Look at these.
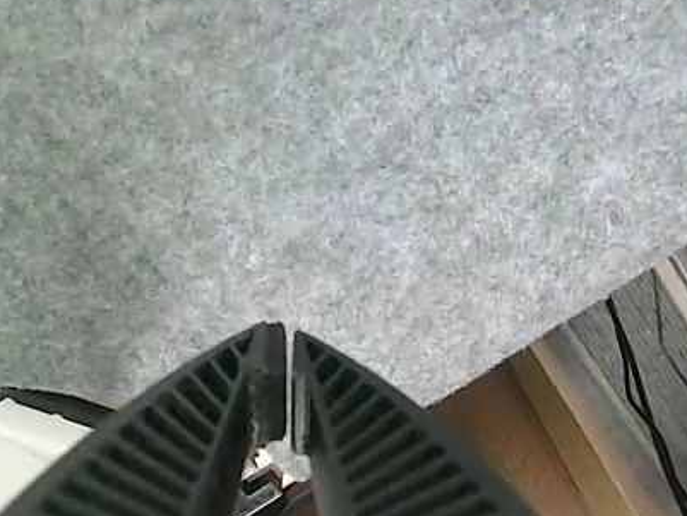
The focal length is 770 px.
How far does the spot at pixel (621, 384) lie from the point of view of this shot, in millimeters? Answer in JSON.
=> {"estimate_mm": 1160}
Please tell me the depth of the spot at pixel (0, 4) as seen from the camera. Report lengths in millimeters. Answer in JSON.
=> {"estimate_mm": 206}
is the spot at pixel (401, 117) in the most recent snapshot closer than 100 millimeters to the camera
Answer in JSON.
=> {"estimate": false}
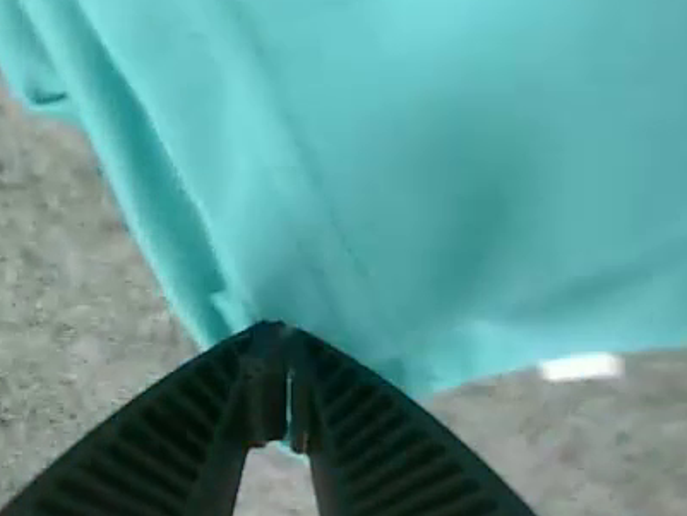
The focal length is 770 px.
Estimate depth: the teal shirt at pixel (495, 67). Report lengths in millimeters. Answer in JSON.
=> {"estimate_mm": 122}
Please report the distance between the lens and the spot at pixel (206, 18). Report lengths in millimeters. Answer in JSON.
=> {"estimate_mm": 120}
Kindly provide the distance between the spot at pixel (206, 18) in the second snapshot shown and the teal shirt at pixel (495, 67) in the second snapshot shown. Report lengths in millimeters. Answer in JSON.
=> {"estimate_mm": 47}
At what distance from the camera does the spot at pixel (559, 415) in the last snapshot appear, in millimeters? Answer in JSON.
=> {"estimate_mm": 174}
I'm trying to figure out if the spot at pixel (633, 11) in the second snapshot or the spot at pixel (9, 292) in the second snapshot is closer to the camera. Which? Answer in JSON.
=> {"estimate": "spot at pixel (633, 11) in the second snapshot"}
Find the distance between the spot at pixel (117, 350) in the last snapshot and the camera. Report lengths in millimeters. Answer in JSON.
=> {"estimate_mm": 167}
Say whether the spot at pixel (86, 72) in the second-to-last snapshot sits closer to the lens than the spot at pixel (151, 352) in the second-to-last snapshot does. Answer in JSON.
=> {"estimate": true}
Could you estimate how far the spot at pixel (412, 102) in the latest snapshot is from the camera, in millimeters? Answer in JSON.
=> {"estimate_mm": 125}
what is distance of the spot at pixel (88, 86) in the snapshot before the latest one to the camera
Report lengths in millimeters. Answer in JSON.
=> {"estimate_mm": 216}
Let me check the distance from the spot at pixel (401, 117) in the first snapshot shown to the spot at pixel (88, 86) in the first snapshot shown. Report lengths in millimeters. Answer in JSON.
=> {"estimate_mm": 90}
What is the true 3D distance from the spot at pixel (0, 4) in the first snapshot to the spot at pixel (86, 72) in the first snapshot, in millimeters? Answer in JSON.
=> {"estimate_mm": 28}
